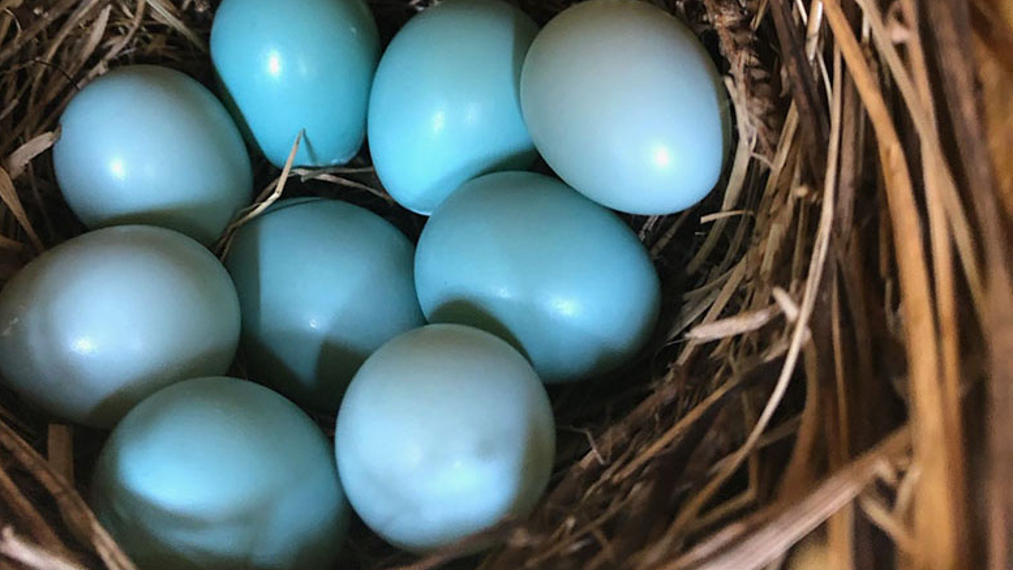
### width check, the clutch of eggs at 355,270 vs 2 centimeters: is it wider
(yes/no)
yes

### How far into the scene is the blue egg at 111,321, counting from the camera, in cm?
about 12.3 centimeters

